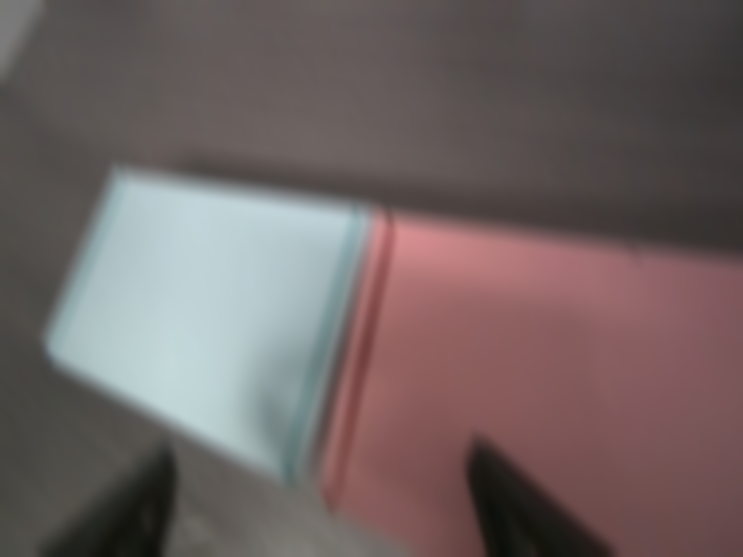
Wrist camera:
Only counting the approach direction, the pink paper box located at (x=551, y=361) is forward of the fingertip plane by 1.4 cm.
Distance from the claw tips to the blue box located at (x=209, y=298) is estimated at 8.1 cm.
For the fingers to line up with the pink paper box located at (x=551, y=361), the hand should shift 7.2 cm right.
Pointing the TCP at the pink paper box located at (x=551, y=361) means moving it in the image up.
